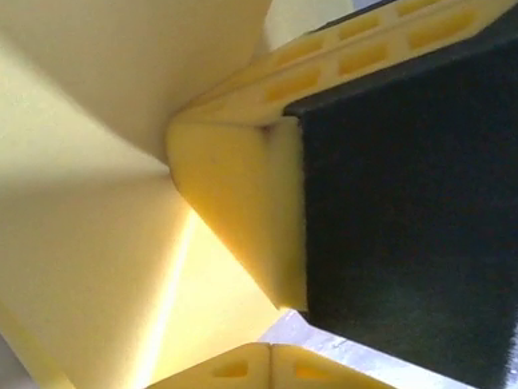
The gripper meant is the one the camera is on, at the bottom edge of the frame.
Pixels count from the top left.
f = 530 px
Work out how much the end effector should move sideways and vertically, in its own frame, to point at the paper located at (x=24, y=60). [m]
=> In the gripper frame, pointing the fingers straight at the paper located at (x=24, y=60) calls for a shift of 0.039 meters to the left and 0.053 meters up.
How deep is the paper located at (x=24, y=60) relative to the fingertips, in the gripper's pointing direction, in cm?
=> The axial distance from the jaws to the paper located at (x=24, y=60) is 1.3 centimeters.
